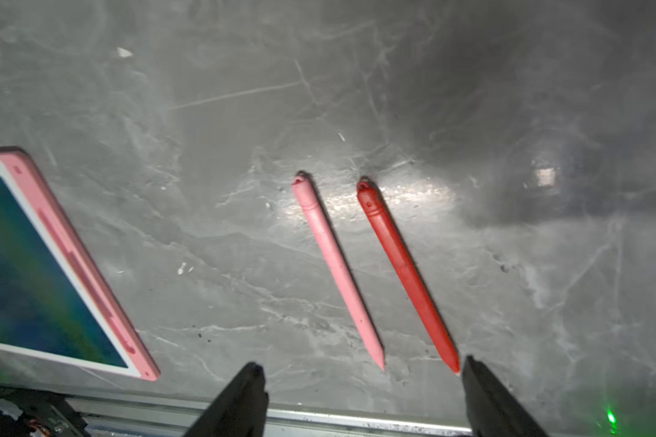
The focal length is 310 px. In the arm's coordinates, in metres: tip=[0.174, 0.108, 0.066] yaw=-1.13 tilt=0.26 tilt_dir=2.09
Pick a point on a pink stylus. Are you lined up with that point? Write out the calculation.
Pink stylus: at (337, 265)
Going straight down, the gripper lands at: (381, 257)
Error right in the picture ≈ -0.022 m
Error up in the picture ≈ -0.006 m
Picture right, in the arm's axes = (cos(yaw), sin(yaw)) = (cos(-1.13), sin(-1.13)) = (0.427, -0.904)
Picture up, in the arm's axes = (-sin(yaw), cos(yaw)) = (0.904, 0.427)
Move = error right · picture right + error up · picture up = -0.022 · (0.427, -0.904) + (-0.006) · (0.904, 0.427) = (-0.015, 0.017) m
Target = tip + move = (0.174, 0.108) + (-0.015, 0.017) = (0.159, 0.125) m
Distance to move = √((-0.015)² + 0.017²) = 0.023 m
Lined up (within 0.02 m)? 0.023 ≥ 0.02, so no
